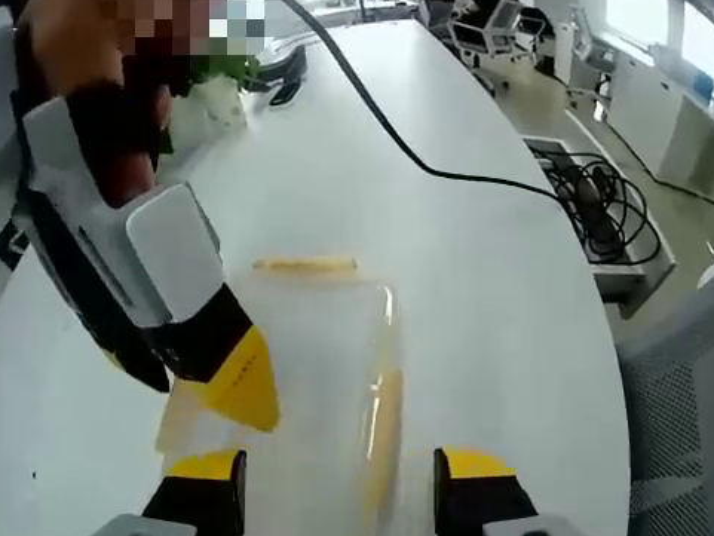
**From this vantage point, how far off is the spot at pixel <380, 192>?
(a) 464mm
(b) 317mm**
b

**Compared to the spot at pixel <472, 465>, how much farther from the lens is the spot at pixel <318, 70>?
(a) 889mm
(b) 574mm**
b

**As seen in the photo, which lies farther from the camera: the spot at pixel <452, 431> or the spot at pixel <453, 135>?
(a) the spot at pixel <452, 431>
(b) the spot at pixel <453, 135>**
b

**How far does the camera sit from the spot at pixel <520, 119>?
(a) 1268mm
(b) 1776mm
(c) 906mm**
b

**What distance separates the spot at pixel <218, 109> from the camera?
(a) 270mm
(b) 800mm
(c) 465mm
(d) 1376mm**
c

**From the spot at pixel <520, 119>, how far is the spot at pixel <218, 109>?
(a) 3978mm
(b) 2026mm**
b

